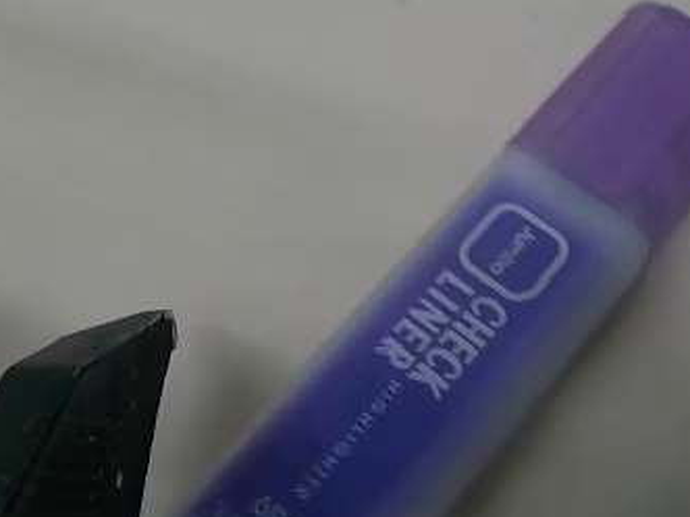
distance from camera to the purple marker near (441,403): 9.9cm
